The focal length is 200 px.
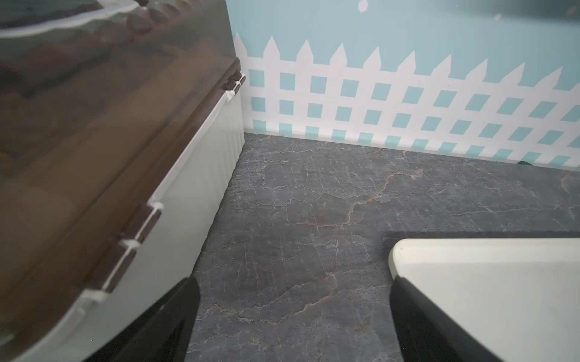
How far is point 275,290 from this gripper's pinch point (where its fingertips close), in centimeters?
15.1

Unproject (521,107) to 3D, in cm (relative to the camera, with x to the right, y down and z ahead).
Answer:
(42.9, -12.0, 37.8)

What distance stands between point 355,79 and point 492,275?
1.099 ft

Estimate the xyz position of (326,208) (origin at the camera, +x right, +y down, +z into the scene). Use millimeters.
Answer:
(50, 46, 306)

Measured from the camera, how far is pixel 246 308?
0.703 ft

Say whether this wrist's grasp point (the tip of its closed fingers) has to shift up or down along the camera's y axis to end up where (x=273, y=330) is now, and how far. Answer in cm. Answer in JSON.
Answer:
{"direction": "down", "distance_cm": 9.5}

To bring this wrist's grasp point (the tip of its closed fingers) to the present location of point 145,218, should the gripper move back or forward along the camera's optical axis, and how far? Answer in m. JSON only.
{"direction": "forward", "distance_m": 0.031}

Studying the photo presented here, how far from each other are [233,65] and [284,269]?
253mm

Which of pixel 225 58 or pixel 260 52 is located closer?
pixel 225 58

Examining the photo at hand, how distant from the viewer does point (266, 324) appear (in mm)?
206

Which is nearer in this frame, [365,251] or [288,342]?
[288,342]

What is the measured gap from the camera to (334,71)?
36.9cm

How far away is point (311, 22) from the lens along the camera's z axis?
326 mm

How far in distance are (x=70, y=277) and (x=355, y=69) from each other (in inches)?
16.25

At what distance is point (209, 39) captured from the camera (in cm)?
21.5

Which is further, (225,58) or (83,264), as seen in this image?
(225,58)

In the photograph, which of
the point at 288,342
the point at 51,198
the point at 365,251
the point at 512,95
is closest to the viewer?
the point at 51,198

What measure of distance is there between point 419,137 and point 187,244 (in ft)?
1.54

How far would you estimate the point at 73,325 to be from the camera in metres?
0.09

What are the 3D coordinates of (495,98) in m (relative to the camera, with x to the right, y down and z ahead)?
(0.373, -0.133, 0.373)

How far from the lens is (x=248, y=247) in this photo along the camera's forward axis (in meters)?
0.26

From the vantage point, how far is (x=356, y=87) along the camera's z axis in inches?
15.08

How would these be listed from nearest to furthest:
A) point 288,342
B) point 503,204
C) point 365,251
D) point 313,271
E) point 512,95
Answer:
1. point 288,342
2. point 313,271
3. point 365,251
4. point 503,204
5. point 512,95

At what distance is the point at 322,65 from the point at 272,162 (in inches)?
7.34

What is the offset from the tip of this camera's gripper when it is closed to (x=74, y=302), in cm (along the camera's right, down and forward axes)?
(-10.3, 0.6, 0.0)

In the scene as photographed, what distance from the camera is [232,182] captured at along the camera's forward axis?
32.9 cm

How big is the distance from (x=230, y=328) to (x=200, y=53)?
25.8cm
